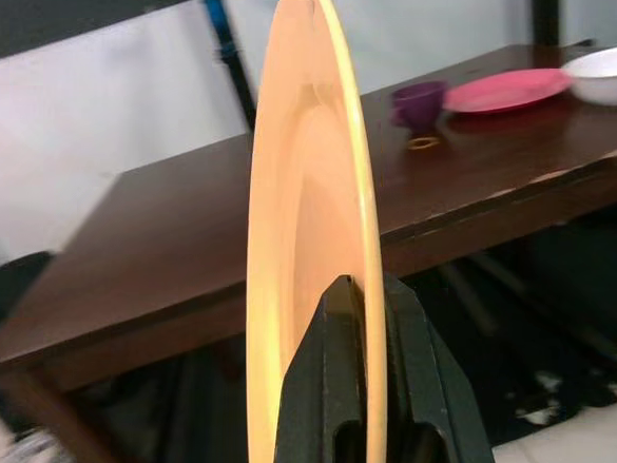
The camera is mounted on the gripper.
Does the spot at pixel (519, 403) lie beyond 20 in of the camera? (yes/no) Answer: Yes
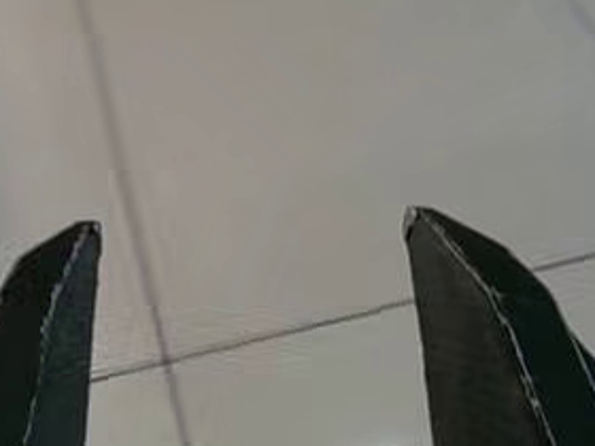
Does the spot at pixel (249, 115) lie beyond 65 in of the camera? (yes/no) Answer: No
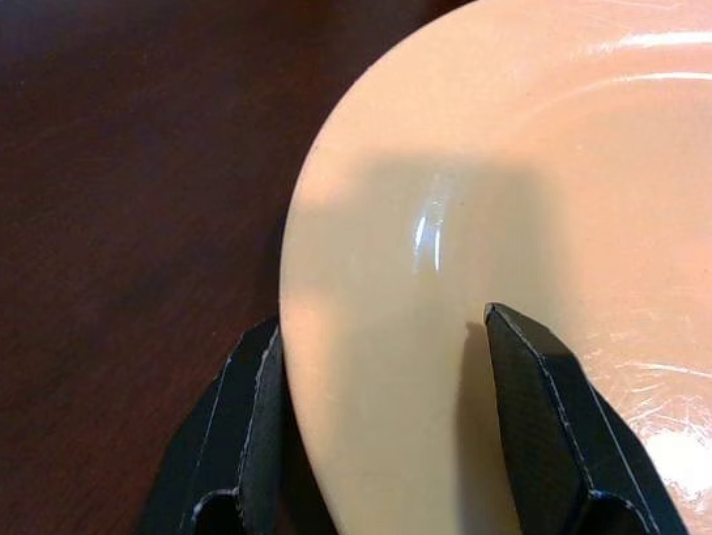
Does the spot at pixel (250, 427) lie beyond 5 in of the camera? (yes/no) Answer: No
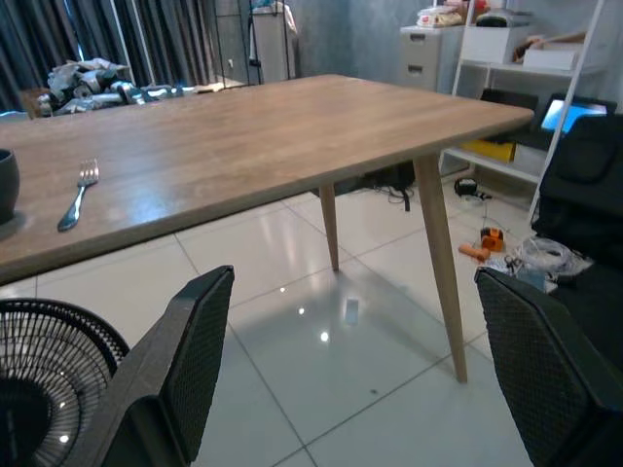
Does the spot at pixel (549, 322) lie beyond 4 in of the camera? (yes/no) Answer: No
